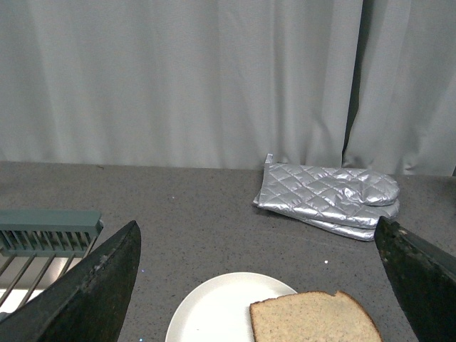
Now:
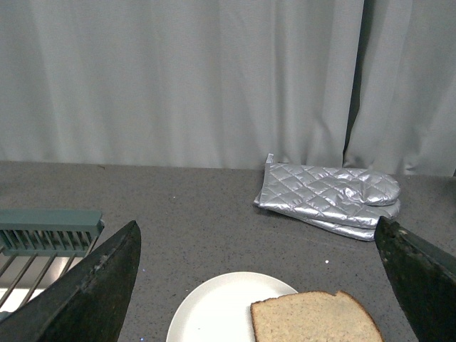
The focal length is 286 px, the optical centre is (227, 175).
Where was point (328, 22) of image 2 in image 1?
[327, 22]
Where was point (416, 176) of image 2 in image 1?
[415, 176]
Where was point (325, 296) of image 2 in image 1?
[325, 296]
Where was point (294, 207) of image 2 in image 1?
[293, 207]
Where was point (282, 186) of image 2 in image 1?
[281, 186]
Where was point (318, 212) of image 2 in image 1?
[317, 212]
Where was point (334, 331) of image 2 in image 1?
[333, 332]
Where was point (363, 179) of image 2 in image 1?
[362, 179]
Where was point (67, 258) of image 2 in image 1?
[66, 259]
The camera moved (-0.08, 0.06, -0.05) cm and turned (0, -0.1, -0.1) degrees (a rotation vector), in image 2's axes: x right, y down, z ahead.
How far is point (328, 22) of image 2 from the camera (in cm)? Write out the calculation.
Same point in image 1: (327, 22)
Lens distortion: small
Without the rotation = (327, 22) rotated by (0, 0.1, 0.1) degrees = (328, 22)
Disparity in x = 328 − 328 = 0 px, too small to triangulate
Depth ≈ 48.0 cm
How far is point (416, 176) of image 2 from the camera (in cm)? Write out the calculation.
Same point in image 1: (415, 176)
Lens distortion: small
Without the rotation = (415, 176) rotated by (0, 0.1, 0.1) degrees = (416, 176)
Disparity in x = 416 − 416 = 0 px, too small to triangulate
Depth ≈ 64.4 cm
